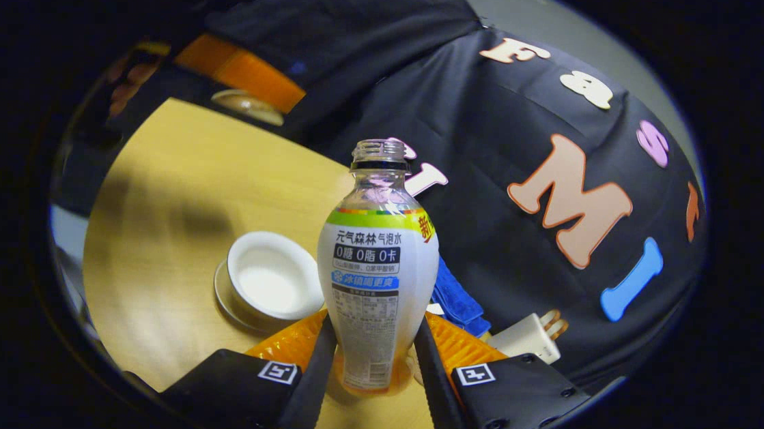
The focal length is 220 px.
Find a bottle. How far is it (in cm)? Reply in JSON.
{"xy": [377, 239], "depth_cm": 8.9}
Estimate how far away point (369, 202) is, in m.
0.101
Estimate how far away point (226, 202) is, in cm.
25.9
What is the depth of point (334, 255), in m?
0.093
